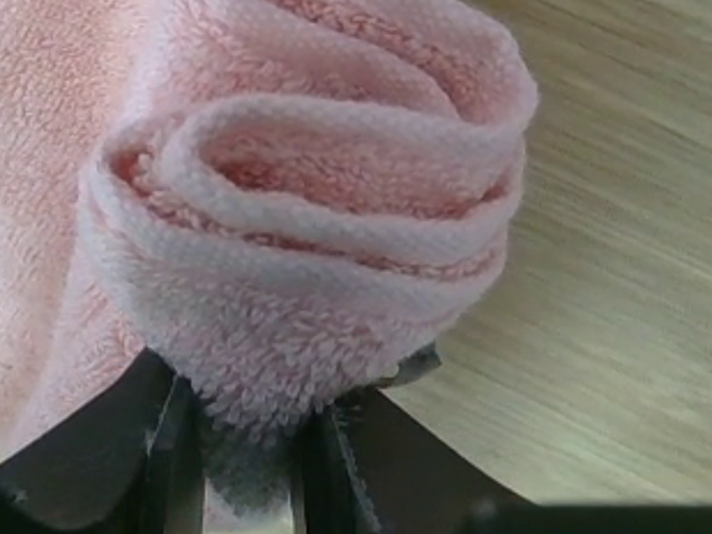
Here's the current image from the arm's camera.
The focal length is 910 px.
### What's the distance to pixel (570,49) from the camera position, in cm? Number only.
14.0

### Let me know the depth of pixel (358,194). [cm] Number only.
10.9

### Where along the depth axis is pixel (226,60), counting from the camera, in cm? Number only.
11.5

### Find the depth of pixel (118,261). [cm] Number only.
10.5

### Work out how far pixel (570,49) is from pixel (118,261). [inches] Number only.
3.0

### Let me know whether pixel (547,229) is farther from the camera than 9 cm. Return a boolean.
True

